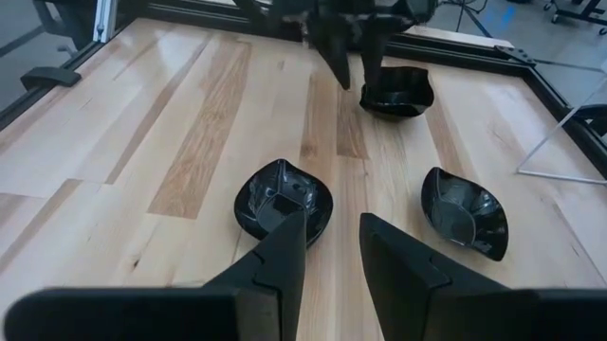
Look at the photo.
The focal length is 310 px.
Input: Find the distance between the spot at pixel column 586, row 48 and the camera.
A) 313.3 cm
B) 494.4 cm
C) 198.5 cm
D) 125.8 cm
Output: A
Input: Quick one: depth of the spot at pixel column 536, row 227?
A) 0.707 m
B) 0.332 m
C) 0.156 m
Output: B
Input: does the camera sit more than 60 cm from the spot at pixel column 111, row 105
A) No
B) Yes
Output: A
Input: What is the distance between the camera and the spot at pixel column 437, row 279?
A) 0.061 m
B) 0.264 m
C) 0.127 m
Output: A
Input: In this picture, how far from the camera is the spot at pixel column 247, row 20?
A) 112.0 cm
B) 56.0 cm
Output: B
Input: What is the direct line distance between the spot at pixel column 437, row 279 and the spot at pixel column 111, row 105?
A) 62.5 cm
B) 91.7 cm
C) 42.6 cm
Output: C
